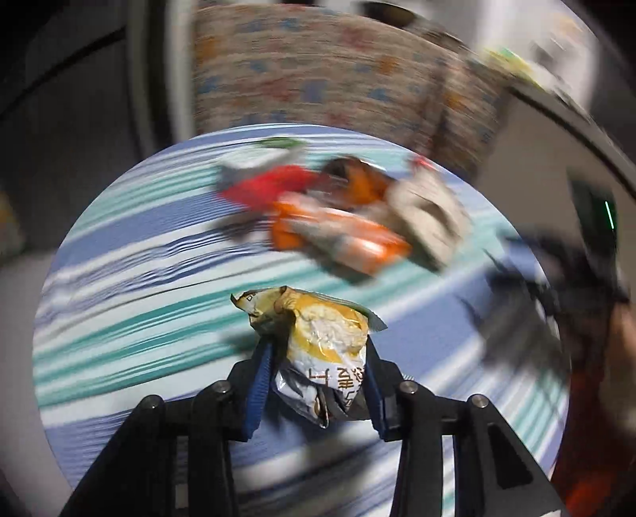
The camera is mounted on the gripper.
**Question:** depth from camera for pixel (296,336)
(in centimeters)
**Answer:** 9.4 cm

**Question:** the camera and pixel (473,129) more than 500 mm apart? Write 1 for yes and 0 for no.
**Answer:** 1

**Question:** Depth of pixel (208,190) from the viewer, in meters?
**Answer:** 0.239 m

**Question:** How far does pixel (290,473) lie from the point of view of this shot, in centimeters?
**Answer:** 9.9 cm

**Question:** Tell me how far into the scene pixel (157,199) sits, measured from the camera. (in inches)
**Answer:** 8.6 in

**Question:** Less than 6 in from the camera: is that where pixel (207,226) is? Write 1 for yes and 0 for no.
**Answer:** 0

